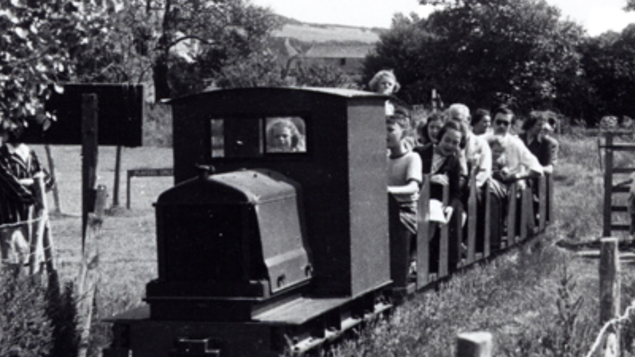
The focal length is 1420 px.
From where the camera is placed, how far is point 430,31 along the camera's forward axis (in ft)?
243

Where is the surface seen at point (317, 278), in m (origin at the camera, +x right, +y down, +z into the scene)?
(0.00, 0.65, 9.13)

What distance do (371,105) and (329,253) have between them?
3.55 feet

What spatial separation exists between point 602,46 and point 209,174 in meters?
59.6

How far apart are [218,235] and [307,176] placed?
92 cm

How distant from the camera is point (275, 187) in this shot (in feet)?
28.4

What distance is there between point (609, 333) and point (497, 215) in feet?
20.4

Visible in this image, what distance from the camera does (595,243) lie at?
17.8m

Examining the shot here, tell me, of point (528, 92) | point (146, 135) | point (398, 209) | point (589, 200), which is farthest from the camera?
point (528, 92)

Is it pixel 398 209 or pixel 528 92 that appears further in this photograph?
pixel 528 92

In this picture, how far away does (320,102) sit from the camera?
353 inches

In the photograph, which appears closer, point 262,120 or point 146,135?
point 262,120

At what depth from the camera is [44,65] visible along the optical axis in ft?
29.6

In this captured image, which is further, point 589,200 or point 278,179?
point 589,200

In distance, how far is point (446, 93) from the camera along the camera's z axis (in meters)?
66.1

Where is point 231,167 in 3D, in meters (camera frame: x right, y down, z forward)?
(-0.56, -0.07, 9.21)

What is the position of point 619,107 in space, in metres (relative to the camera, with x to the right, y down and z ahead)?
(13.28, -3.13, 62.22)

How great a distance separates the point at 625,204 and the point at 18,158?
11.8 meters

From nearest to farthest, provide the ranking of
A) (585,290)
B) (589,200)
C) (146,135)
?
(585,290) < (589,200) < (146,135)

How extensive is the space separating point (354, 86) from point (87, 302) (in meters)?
50.1

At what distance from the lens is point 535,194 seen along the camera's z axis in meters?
15.9

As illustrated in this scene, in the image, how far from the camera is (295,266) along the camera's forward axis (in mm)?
8766

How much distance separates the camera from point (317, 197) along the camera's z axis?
29.7 ft
